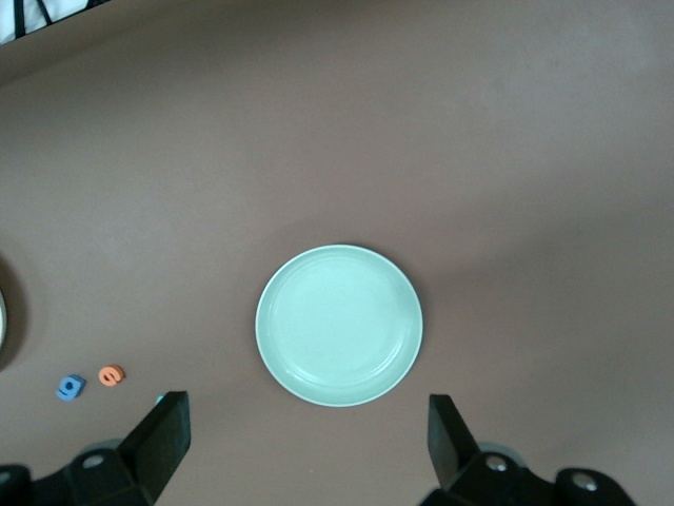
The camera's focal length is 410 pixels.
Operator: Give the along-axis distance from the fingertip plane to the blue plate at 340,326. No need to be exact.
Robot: It's 0.34 m.
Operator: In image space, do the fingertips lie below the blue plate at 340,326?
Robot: Yes.
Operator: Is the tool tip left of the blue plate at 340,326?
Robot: Yes
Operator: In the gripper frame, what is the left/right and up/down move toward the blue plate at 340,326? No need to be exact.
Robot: Go 0.02 m to the right and 0.07 m down.
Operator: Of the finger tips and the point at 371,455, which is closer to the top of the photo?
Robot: The finger tips are closer to the top edge than the point at 371,455.
